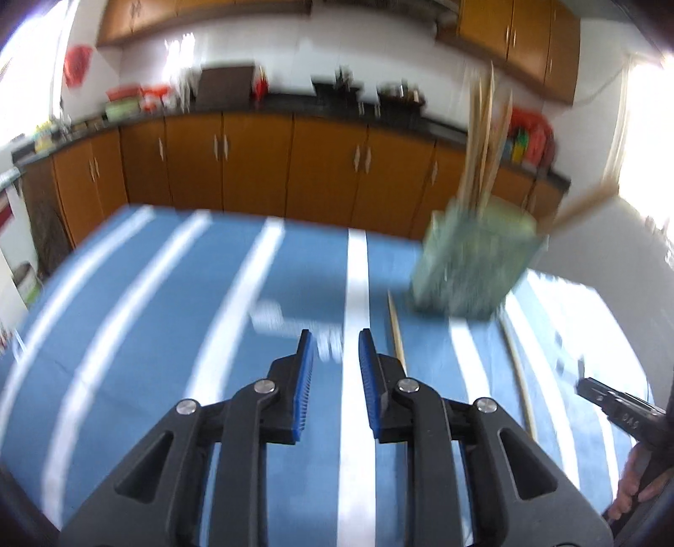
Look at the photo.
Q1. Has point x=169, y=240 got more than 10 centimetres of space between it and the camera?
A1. yes

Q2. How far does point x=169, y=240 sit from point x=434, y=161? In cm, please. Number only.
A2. 135.2

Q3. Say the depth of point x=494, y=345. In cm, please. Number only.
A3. 28.5

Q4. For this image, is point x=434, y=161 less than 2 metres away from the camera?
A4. yes

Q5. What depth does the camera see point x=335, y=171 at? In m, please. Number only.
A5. 1.312

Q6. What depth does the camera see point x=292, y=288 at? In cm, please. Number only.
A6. 31.0

